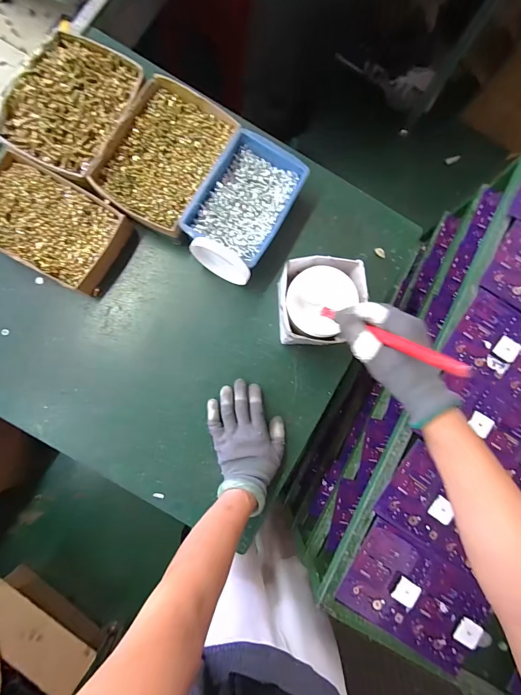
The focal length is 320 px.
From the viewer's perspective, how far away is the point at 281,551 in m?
0.73

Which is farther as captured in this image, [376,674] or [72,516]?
[72,516]

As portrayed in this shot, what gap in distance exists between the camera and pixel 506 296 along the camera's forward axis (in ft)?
1.71

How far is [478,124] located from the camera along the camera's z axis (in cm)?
133.6

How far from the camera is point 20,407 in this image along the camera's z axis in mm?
519

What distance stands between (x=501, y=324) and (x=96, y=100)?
29.14 inches

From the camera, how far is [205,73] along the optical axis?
1.11 metres

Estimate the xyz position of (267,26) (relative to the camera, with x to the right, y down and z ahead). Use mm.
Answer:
(20, -940, 951)

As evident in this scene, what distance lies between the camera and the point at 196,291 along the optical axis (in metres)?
0.55

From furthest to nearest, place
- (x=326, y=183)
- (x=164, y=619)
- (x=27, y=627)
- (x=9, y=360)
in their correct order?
(x=27, y=627) → (x=326, y=183) → (x=9, y=360) → (x=164, y=619)

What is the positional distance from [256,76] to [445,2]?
90.2cm

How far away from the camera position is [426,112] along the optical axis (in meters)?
1.34

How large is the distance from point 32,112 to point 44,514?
1.38 meters

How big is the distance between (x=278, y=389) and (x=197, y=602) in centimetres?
31.7

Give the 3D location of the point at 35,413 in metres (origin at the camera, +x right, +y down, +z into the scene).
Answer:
(-0.362, 0.107, 0.521)

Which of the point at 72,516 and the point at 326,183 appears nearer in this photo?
the point at 326,183

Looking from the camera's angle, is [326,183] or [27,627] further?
[27,627]

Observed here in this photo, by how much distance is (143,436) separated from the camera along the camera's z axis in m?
0.53

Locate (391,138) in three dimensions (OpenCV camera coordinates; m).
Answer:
(0.585, -0.929, 1.446)

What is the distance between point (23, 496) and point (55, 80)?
1.31 metres

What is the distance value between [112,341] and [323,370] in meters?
0.36

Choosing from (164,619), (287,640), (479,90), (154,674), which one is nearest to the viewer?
(154,674)

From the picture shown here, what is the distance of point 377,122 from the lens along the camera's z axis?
140.6cm
